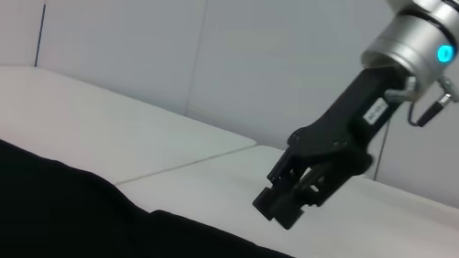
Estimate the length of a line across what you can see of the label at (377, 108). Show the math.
True size ≈ 2.4 cm
Edges: (366, 122), (384, 101)
Size in the image = √((384 − 366)² + (122 − 101)²) = 28 px
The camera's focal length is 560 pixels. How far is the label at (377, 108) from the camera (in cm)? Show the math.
Distance from the camera = focal length × true size / size in the image = 560 × 2.4 / 28 = 48.0 cm
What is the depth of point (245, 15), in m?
0.96
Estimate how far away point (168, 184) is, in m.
0.66
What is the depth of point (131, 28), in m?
1.06
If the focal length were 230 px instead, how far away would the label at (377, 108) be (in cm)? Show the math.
Distance from the camera = focal length × true size / size in the image = 230 × 2.4 / 28 = 19.7 cm
